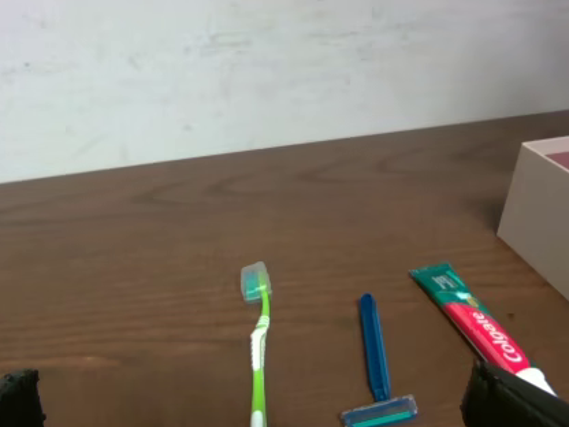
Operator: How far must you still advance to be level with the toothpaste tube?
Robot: Still 22.9 cm.
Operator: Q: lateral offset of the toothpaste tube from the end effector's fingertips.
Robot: Maybe 15.3 cm right.
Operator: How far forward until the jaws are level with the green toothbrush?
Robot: Roughly 25.1 cm.
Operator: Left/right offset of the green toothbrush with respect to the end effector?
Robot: Around 1.0 cm right.
